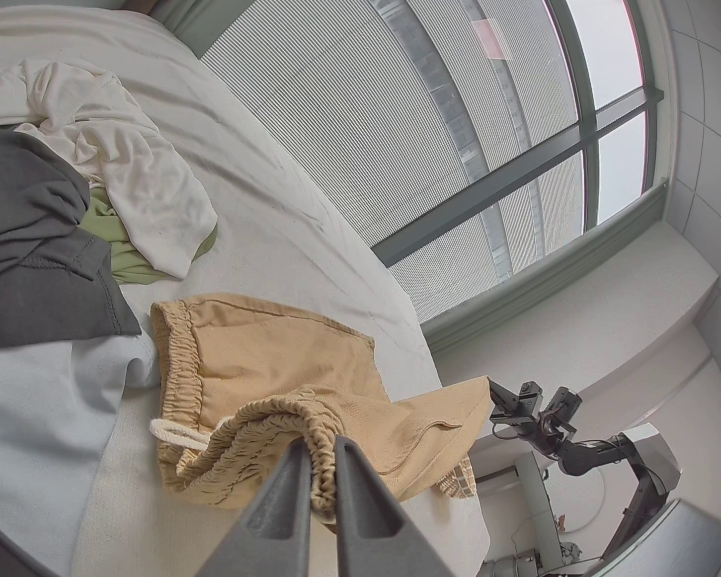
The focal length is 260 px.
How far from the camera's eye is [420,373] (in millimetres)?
918

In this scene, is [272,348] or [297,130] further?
[297,130]

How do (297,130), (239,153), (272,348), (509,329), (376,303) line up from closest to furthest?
(272,348) → (239,153) → (376,303) → (297,130) → (509,329)

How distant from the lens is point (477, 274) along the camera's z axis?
1.777 m

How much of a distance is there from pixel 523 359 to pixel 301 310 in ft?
6.630

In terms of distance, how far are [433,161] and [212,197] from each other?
1.214 meters

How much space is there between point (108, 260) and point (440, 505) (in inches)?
29.81

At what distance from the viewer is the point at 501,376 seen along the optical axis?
5.930 feet

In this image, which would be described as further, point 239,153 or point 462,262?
point 462,262

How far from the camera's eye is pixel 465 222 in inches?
57.56

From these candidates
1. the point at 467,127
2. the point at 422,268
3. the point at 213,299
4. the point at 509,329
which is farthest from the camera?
the point at 509,329

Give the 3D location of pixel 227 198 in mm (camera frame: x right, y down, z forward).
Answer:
(-210, -150, 369)

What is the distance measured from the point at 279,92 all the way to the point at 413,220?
96.5 cm

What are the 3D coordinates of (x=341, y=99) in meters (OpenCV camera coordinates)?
(-0.056, -0.810, 0.965)

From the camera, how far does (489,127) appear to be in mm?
1182

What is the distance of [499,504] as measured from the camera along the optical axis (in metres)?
1.648

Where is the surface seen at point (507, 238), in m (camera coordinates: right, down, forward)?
(0.977, -0.337, 1.618)

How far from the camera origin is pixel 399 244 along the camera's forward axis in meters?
1.492

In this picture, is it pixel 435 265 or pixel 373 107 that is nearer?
pixel 373 107

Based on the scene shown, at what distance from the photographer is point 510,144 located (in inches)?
49.62

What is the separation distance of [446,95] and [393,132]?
0.315 m

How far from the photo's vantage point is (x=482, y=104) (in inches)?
42.80

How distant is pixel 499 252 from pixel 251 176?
1679 mm
